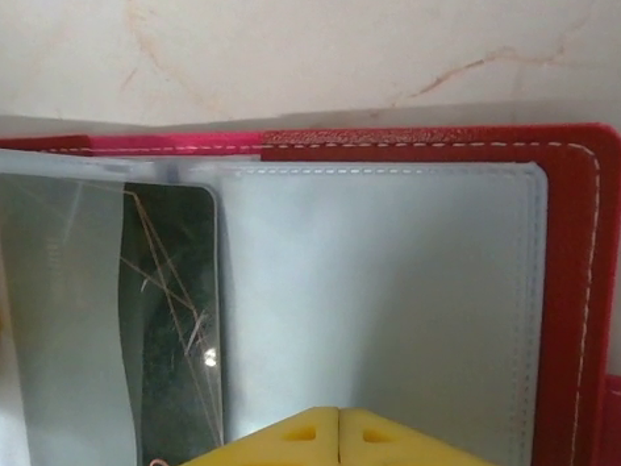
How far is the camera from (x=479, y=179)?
82 millimetres

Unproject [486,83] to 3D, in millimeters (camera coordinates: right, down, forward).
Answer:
(28, -24, 82)

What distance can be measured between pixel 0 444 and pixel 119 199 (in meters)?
0.078

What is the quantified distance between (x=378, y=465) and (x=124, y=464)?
2.93 inches

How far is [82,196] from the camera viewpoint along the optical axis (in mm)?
109

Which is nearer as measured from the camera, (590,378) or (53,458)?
(590,378)

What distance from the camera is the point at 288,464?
0.070 m

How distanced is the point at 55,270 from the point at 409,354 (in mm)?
79

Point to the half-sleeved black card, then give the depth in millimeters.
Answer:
(173, 369), 108 millimeters

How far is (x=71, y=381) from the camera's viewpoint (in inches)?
4.71

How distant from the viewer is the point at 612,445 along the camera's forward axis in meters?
0.084

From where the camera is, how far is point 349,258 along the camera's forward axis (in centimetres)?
9.1

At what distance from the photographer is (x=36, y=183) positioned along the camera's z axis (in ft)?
0.372

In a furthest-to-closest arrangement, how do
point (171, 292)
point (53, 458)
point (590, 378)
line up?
point (53, 458) > point (171, 292) > point (590, 378)

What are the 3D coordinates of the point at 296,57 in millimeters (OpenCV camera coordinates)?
(-2, -31, 93)

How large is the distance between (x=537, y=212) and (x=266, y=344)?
0.054 meters

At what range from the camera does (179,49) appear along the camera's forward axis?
0.101 metres

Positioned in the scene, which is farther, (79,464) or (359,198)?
(79,464)
